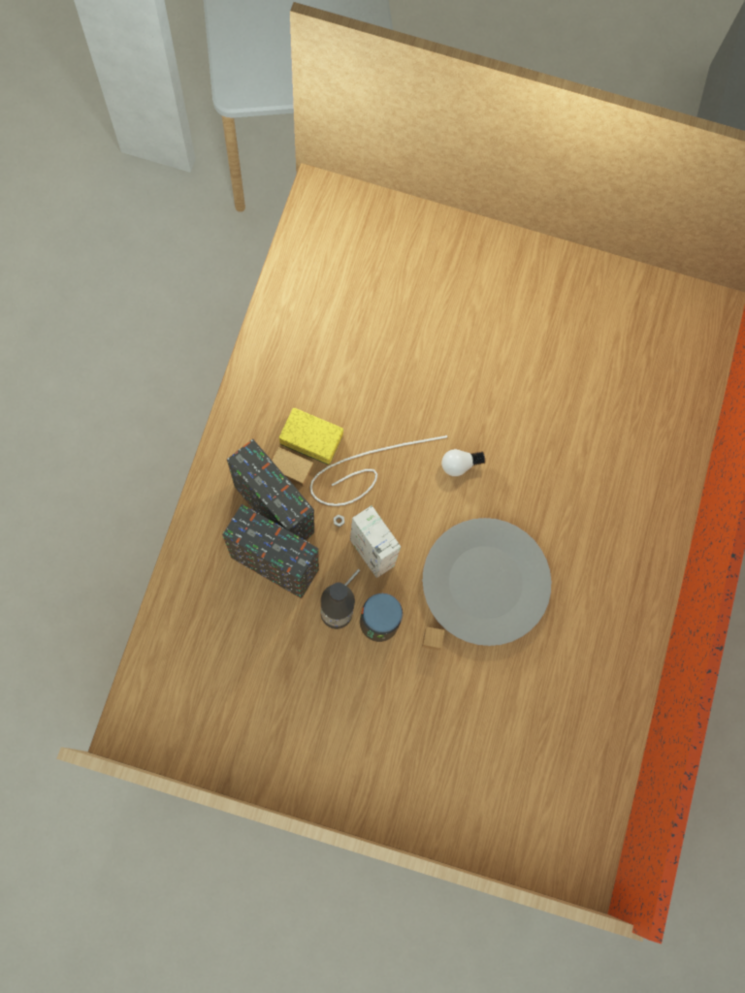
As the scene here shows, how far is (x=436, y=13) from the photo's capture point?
123.93 inches

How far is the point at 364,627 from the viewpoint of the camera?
1.952m

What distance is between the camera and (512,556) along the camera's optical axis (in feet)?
6.782

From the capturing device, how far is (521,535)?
2.066m

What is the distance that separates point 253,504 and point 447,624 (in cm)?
42.3

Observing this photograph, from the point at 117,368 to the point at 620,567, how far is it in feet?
4.699

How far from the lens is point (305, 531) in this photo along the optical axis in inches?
78.50

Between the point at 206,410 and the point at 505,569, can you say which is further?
the point at 206,410

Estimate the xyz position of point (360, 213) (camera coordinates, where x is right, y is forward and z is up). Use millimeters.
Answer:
(-25, 2247, 583)

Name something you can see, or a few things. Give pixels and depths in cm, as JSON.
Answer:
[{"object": "sponge", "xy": [310, 436], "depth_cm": 207.7}, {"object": "box", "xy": [272, 551], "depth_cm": 185.5}]

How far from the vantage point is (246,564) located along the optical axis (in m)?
2.015

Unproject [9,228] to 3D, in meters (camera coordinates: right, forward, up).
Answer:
(-0.969, 2.909, 0.716)

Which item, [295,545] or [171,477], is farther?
[171,477]

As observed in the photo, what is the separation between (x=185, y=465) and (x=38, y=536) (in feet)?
1.314

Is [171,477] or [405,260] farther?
[171,477]

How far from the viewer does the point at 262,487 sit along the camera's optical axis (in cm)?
189.8

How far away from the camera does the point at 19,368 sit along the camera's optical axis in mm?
2807

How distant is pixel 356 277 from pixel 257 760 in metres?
0.968
